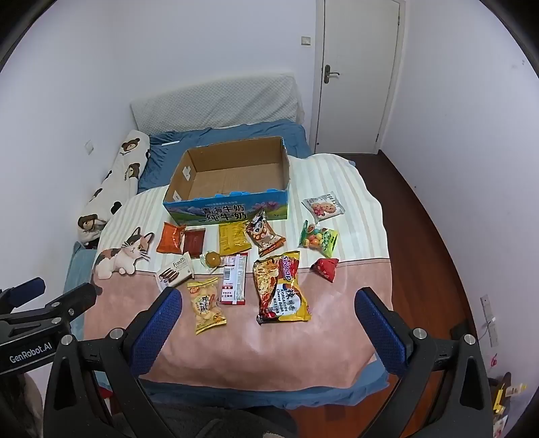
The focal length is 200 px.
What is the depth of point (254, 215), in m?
0.58
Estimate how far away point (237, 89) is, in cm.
142.0
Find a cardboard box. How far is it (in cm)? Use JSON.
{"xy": [219, 183], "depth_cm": 70.9}
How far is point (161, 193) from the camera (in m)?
0.71
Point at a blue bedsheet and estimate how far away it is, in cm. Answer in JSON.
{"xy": [163, 160], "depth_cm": 143.5}
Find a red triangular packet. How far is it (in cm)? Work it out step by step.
Pixel: (324, 267)
Opposite edges: (312, 264), (335, 270)
Span in pixels = sqrt((335 - 312)**2 + (270 - 264)**2) = 24 px
Physical span ~ 6.2 cm
Depth = focal length * physical span / span in pixels = 200 * 6.2 / 24 = 51.7 cm
